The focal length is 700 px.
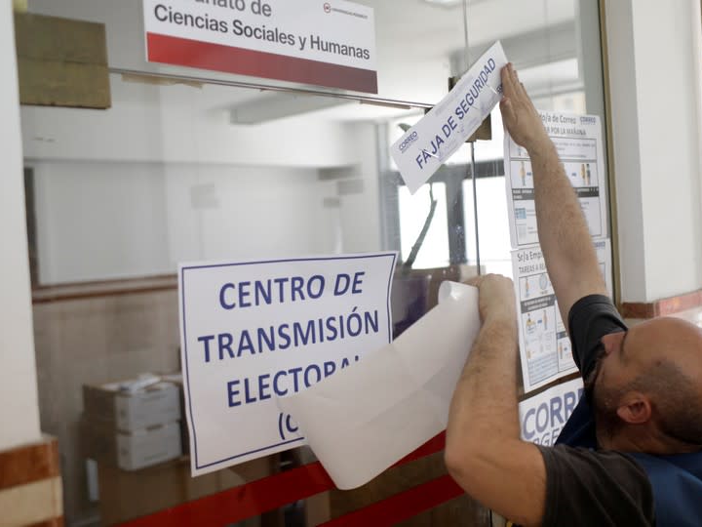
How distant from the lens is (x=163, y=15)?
1.30 m

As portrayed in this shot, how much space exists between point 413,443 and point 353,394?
253mm

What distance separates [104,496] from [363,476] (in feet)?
1.82

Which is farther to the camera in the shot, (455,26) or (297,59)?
(455,26)

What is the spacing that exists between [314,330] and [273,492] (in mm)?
356

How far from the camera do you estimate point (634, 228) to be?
2459 mm

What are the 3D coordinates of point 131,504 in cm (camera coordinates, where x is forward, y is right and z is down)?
(129, -40, 44)

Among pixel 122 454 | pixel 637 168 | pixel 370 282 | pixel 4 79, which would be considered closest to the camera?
pixel 4 79

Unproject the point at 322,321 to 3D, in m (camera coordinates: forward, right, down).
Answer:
(1.56, -0.06, 0.13)

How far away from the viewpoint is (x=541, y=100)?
2.14m

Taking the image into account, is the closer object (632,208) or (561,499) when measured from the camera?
(561,499)

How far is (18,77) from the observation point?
1152 millimetres

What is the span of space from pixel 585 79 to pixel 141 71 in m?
1.64

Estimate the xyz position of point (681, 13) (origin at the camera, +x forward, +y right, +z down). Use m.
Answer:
(2.70, 1.27, -0.97)

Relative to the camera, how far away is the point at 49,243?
120 centimetres

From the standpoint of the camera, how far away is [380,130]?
67.9 inches

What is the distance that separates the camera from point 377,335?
1671mm

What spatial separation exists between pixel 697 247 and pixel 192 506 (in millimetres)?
2292

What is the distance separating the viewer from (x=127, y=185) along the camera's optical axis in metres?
1.31

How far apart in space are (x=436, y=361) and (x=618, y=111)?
1375mm

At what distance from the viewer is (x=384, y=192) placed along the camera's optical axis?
173 cm

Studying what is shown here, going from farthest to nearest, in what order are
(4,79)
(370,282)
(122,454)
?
(370,282), (122,454), (4,79)
